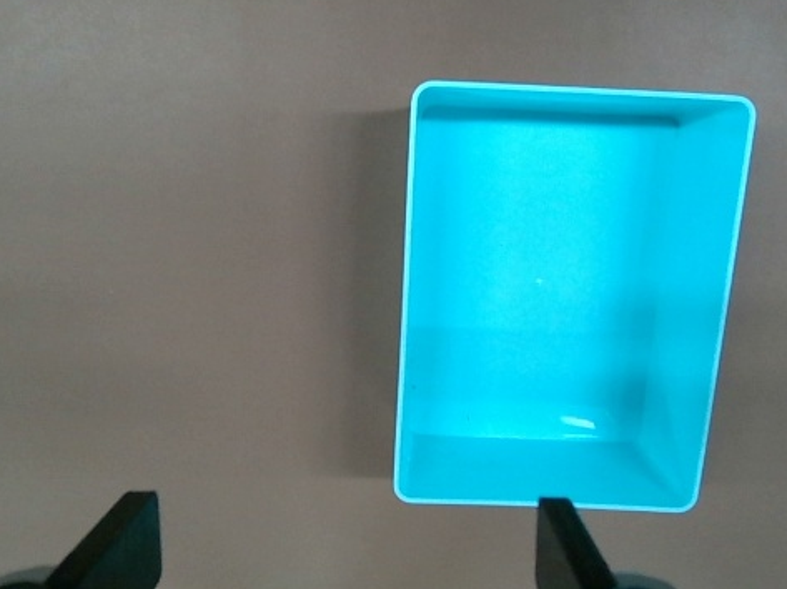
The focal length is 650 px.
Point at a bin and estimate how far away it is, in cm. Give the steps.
Location: (568, 296)
Edges: (403, 291), (727, 306)
Size in pixels = sqrt((727 - 403)^2 + (306 - 291)^2) = 324 px
Actual size ≈ 26.4 cm
Depth = focal length * actual size / size in pixels = 650 * 26.4 / 324 = 53.0 cm
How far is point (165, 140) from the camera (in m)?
0.561
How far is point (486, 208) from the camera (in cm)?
57.1
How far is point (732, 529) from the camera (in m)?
0.628
